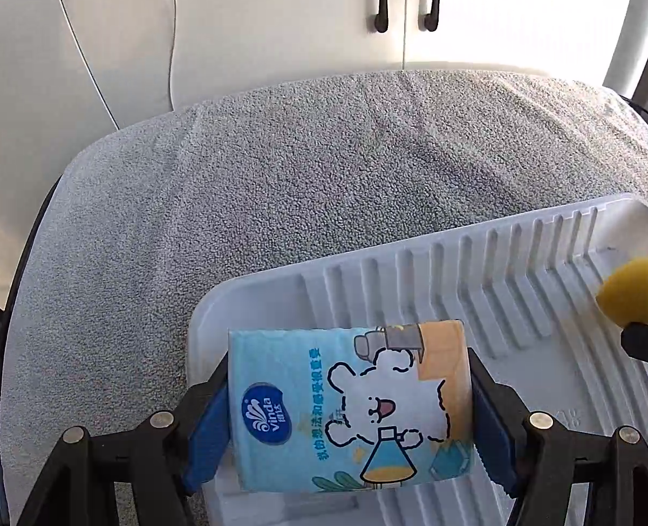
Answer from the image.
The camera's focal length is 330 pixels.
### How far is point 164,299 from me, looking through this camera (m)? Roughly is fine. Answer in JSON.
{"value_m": 0.17}

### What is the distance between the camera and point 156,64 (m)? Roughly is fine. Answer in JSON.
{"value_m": 0.30}

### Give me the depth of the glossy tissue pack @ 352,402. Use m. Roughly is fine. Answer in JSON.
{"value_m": 0.09}

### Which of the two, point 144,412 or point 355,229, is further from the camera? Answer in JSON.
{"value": "point 355,229"}

